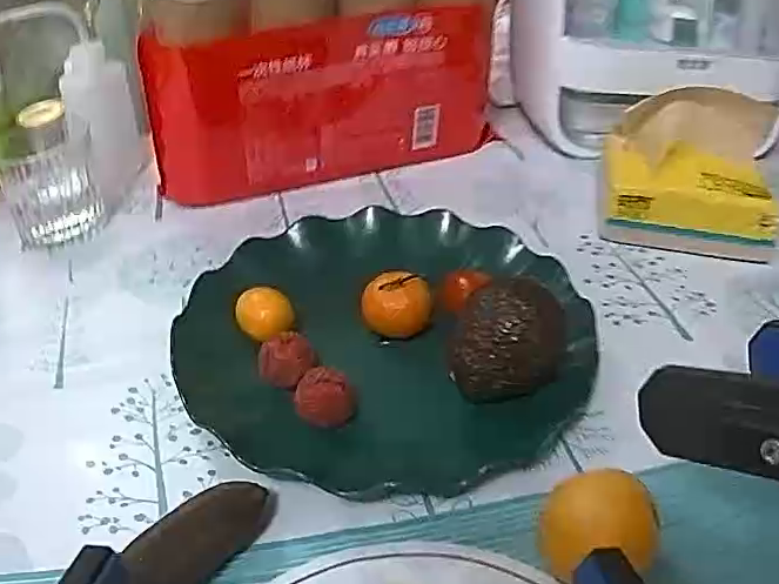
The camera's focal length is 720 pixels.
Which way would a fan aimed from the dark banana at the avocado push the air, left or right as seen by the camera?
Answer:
Right.
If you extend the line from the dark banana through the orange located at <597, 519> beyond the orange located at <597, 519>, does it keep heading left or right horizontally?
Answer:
Right.
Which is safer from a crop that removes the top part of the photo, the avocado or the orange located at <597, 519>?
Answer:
The orange.
